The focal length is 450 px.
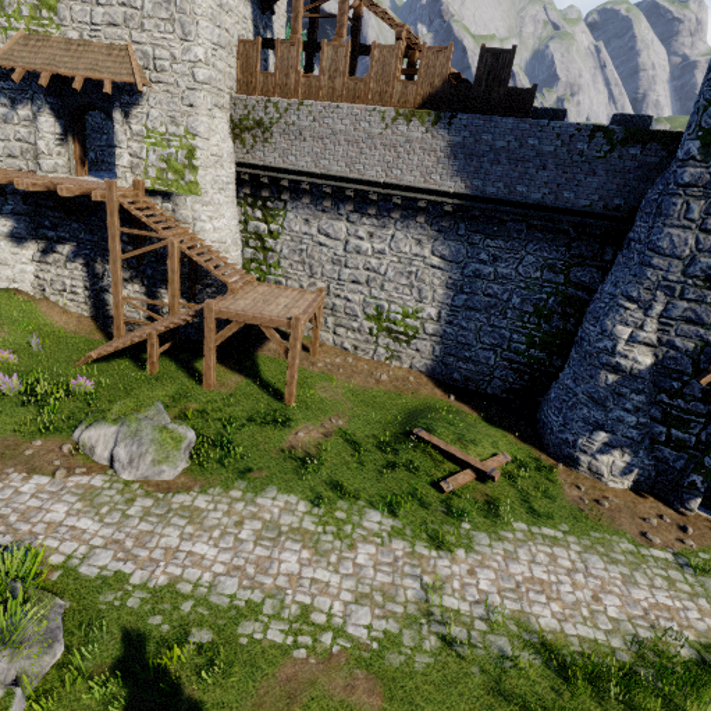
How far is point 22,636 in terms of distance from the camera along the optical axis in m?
7.22

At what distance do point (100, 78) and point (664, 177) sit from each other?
18.9m

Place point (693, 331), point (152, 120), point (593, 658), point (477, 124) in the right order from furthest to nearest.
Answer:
point (152, 120)
point (477, 124)
point (693, 331)
point (593, 658)

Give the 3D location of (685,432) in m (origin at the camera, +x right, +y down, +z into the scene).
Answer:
(9.68, 2.21, 13.35)

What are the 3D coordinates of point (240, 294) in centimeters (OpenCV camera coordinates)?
(-434, -234, 1654)

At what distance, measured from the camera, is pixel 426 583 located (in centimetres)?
965

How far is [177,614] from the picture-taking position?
867 cm

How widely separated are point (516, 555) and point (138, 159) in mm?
18595

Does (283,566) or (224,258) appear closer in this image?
(283,566)

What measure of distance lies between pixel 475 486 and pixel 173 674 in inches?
346

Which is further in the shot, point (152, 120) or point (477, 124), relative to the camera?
point (152, 120)

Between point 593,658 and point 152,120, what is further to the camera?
point 152,120

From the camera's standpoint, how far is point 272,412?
1485 cm

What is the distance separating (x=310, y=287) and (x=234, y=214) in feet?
14.6

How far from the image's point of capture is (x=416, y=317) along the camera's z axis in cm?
1843

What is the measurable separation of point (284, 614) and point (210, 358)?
28.9 feet

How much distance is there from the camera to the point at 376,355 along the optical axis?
19.7 metres

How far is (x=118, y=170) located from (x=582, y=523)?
65.7 feet

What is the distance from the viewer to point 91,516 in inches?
412

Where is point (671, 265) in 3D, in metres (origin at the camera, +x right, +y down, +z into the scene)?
(8.84, -2.57, 12.49)

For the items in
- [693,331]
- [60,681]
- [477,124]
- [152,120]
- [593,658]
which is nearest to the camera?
[60,681]

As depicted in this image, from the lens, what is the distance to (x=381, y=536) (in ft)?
36.5

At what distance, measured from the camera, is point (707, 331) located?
12413mm
